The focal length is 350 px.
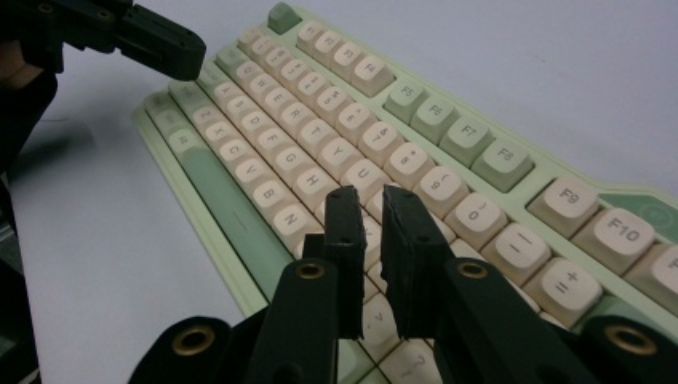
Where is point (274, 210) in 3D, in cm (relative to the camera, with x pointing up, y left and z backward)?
(-0.9, 2.9, -15.8)

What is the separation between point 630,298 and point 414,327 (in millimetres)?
90

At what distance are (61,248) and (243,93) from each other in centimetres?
14.2

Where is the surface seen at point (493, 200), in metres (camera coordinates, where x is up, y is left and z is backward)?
(-0.004, -0.064, -0.143)

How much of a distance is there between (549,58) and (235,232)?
0.721 ft

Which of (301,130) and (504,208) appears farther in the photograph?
(301,130)

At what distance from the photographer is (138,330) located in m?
0.168

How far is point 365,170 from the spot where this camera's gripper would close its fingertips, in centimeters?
5.0

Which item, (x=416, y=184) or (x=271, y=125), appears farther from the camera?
(x=271, y=125)

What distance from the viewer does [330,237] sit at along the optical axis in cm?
7.8

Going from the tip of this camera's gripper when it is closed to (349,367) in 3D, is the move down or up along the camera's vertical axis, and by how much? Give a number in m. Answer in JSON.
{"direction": "down", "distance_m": 0.053}

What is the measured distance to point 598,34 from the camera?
0.226 meters

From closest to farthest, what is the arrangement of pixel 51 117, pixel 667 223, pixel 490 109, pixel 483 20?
pixel 667 223, pixel 490 109, pixel 483 20, pixel 51 117

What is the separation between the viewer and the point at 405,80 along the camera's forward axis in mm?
177

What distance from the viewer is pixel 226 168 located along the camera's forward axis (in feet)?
0.611

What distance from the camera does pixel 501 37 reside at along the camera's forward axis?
0.792ft

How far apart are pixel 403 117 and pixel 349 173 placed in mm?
42

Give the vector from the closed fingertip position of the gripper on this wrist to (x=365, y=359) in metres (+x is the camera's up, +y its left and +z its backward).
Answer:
(-0.051, 0.000, -0.008)

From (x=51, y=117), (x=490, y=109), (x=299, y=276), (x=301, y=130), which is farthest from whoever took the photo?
(x=51, y=117)

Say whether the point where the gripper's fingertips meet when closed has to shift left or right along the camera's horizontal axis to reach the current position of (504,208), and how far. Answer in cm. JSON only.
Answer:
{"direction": "right", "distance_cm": 5.8}

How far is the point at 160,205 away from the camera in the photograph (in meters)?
0.210

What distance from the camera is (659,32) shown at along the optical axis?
0.713 feet

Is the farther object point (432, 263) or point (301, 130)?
point (301, 130)

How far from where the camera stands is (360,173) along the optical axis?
0.521ft

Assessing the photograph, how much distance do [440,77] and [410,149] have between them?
0.099m

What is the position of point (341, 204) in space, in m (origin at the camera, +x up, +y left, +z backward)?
(-0.003, -0.001, -0.091)

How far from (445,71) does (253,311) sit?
0.626 feet
